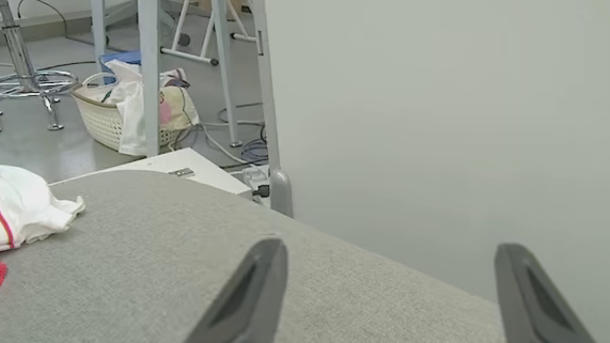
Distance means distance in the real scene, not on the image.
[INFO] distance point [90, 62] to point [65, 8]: 0.76 m
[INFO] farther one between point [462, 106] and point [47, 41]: point [47, 41]
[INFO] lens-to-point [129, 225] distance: 0.48 m
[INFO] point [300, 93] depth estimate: 0.75 m
